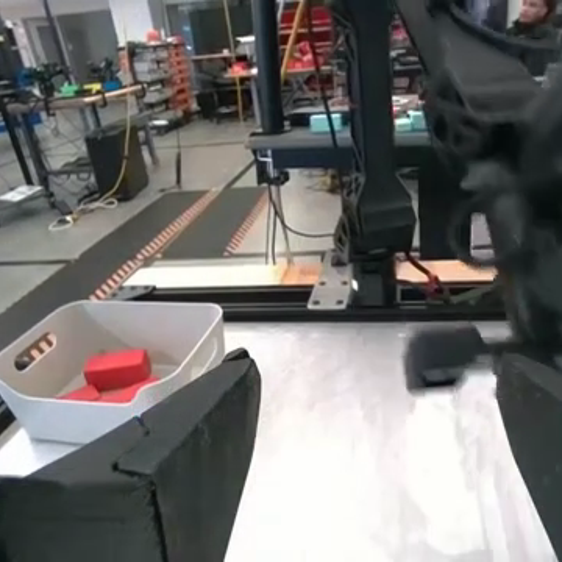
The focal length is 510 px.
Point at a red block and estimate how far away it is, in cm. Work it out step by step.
Pixel: (117, 369)
Edges: (85, 377), (149, 363)
Size in pixels = √((149 − 85)² + (377 − 363)²) = 66 px
True size ≈ 6.6 cm
Depth = focal length × true size ÷ size in pixels = 510 × 6.6 ÷ 66 = 51.0 cm
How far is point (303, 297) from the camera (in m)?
0.711
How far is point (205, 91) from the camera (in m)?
5.653
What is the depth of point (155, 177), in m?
5.043
